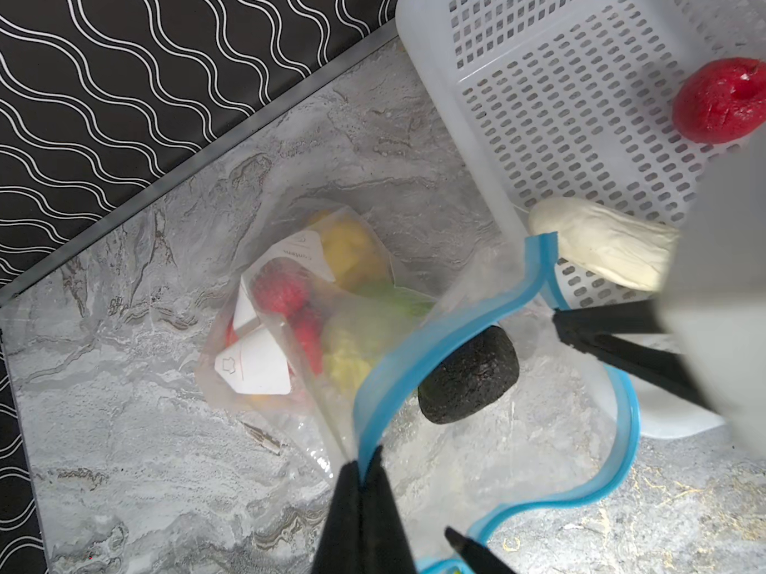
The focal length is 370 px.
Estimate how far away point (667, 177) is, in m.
0.320
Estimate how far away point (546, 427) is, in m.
0.320
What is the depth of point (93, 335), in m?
0.446
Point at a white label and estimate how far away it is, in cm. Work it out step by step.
Pixel: (252, 363)
Edges: (236, 341), (270, 394)
Apparent span = √((270 - 236)² + (394 - 341)²) = 63 px
Actual span ≈ 5.7 cm
Depth = focal length · actual span / apparent span = 370 · 5.7 / 63 = 33.5 cm
